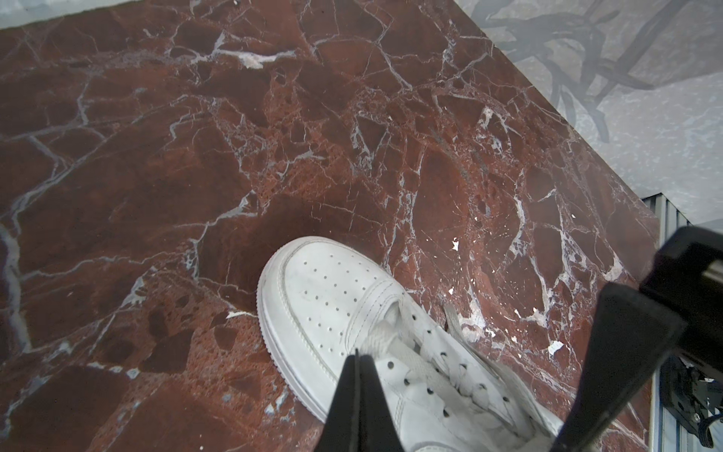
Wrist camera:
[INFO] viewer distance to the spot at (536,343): 28.3 centimeters.
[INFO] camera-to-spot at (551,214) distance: 37.2 centimeters.
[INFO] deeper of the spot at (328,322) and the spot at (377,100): The spot at (377,100).
